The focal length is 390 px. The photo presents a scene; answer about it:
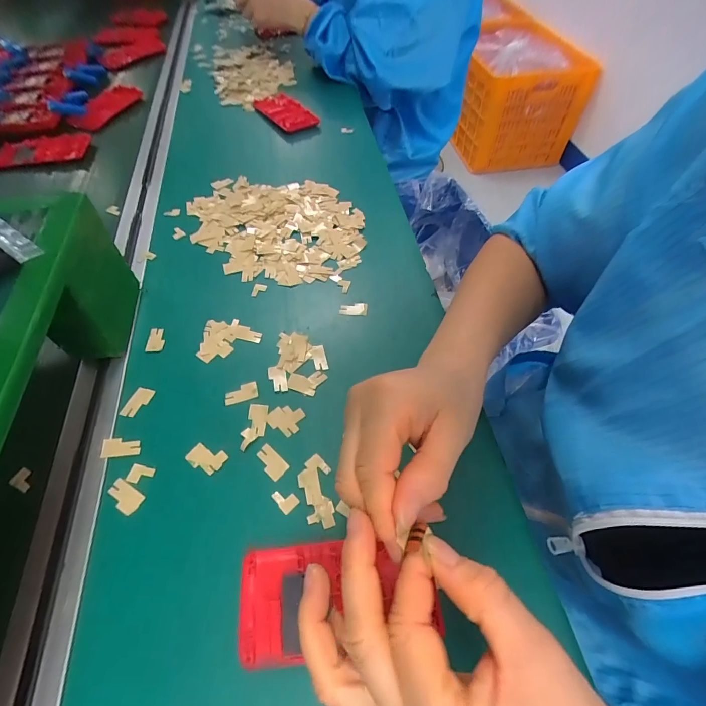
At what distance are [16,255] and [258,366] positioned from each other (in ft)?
0.61

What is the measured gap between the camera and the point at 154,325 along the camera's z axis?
372 millimetres

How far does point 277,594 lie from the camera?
0.24 metres

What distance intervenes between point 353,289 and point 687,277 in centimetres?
26.8

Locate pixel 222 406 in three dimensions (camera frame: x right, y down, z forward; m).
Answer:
(-0.110, 0.045, 0.326)

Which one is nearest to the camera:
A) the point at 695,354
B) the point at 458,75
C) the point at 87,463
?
the point at 695,354

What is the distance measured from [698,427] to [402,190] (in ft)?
2.25

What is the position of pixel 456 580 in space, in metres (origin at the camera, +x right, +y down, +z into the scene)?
(0.041, 0.090, 0.154)

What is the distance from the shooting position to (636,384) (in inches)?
8.82

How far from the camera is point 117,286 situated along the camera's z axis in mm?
358

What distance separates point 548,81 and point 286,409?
1649mm

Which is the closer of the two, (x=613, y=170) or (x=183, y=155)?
(x=613, y=170)

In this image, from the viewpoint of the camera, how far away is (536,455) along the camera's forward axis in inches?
13.18

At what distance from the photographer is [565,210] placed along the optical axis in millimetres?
289

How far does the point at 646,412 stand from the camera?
0.22 m

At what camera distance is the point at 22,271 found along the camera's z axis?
0.26m

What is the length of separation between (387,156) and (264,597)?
88.8 centimetres

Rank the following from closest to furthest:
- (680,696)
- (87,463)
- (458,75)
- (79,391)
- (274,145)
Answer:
(680,696), (87,463), (79,391), (274,145), (458,75)

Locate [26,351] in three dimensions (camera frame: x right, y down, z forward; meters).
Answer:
(-0.189, -0.001, 0.225)

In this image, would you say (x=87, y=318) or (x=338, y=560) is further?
(x=87, y=318)

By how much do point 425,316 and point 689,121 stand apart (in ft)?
0.74

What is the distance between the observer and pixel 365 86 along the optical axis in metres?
0.68

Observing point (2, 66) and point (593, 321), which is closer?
point (593, 321)
